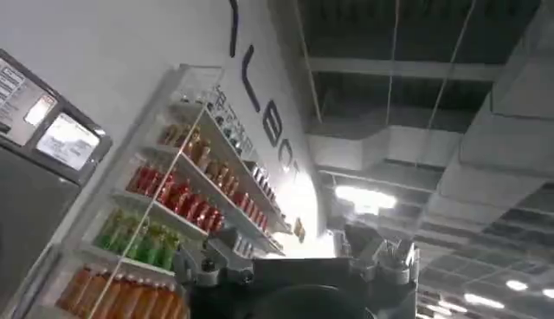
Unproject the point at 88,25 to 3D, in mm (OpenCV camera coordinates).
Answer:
(-942, -684, 1392)

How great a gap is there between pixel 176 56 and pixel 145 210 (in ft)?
3.558

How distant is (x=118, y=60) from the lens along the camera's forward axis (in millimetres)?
1567

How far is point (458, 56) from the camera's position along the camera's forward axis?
317.8 cm

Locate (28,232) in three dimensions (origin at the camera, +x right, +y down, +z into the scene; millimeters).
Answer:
(-484, 129, 545)

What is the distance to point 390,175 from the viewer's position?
5752mm

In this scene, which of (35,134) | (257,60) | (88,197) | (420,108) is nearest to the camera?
(35,134)

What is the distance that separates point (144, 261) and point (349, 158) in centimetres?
418.9

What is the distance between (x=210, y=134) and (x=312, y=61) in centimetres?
249.2

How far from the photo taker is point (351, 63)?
3768 millimetres

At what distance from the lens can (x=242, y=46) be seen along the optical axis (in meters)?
2.745

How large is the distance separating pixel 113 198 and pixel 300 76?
344.0 cm

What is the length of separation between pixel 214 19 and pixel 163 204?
5.063ft

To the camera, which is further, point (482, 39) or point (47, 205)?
point (482, 39)

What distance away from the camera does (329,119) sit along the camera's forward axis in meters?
5.046

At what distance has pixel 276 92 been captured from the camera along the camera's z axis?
12.031 feet

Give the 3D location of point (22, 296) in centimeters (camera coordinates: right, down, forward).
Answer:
(-113.6, 57.9, 125.5)

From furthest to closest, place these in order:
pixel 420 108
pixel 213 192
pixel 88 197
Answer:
pixel 420 108
pixel 213 192
pixel 88 197

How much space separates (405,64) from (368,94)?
129.9cm

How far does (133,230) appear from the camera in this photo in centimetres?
151.0

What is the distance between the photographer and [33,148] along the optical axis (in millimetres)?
513

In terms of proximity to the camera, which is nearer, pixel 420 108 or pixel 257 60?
pixel 257 60

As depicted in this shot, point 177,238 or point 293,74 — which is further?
point 293,74
